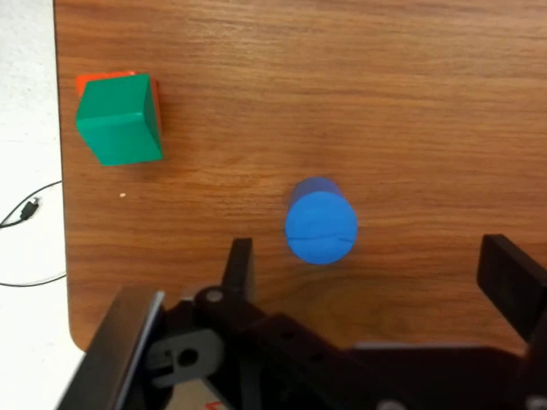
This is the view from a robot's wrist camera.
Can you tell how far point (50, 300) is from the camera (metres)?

1.028 metres

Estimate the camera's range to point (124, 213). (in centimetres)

24.0 centimetres

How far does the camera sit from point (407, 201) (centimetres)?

22.7 centimetres

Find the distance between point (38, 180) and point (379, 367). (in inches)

41.7 inches

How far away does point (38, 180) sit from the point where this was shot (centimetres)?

98.6 centimetres

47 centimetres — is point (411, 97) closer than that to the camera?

Yep

